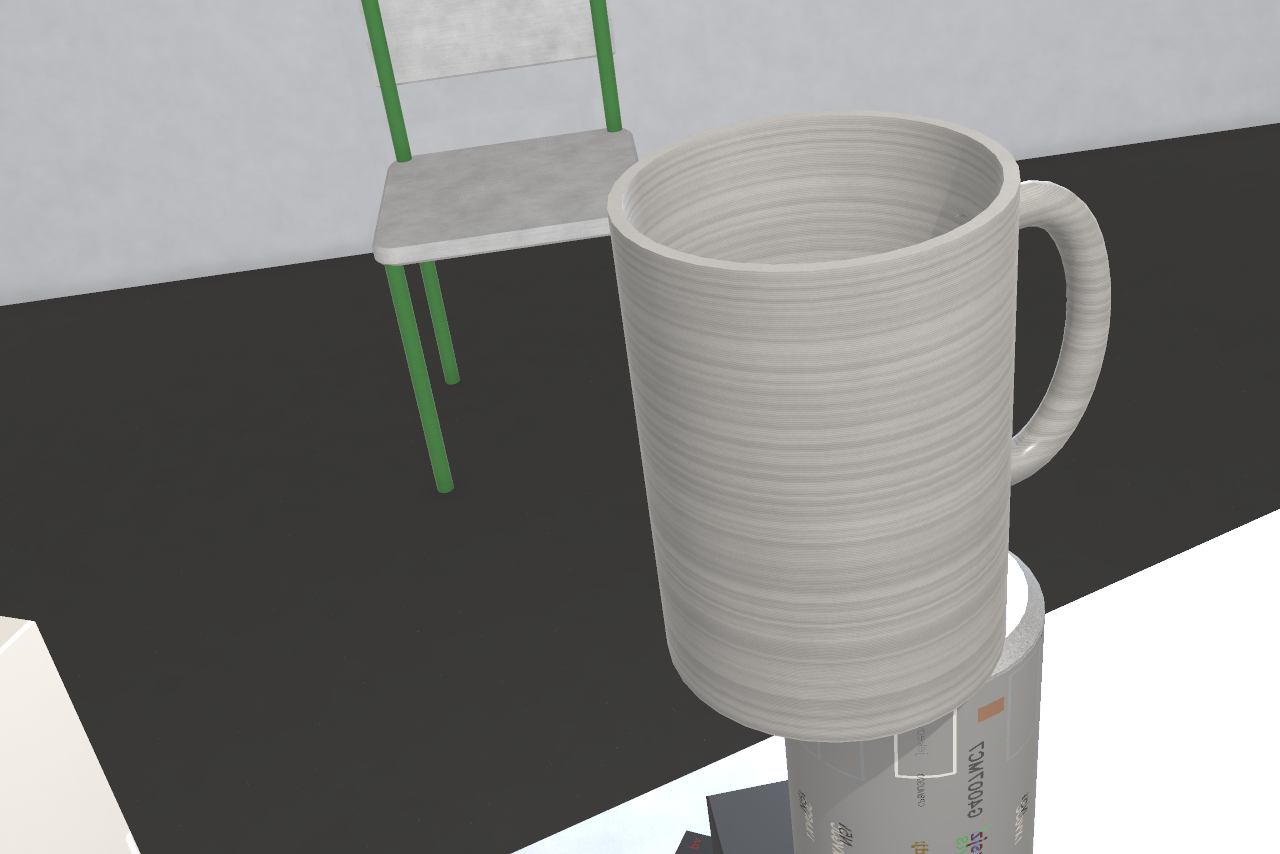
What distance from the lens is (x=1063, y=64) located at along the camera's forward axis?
3167 mm

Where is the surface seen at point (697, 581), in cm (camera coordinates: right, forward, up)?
(1.2, 28.9, -3.3)

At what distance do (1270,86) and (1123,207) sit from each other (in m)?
0.602

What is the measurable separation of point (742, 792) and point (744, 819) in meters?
0.013

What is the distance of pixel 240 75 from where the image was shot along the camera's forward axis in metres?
3.019

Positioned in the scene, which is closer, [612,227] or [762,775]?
[612,227]

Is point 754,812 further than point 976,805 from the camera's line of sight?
Yes

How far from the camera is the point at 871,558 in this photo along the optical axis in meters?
0.269

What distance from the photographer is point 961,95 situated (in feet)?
10.450

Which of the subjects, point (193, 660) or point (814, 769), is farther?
point (193, 660)

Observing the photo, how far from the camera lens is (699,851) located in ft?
1.698

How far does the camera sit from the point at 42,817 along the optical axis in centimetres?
33.4

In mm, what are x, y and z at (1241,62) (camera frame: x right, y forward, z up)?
(1415, 3202, 857)

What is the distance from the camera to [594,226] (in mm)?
2103

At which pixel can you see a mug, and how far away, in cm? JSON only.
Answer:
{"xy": [840, 406], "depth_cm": 25.0}

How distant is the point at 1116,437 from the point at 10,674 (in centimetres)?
214.1

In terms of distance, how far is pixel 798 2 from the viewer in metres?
3.041

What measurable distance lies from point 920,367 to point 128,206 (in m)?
3.196
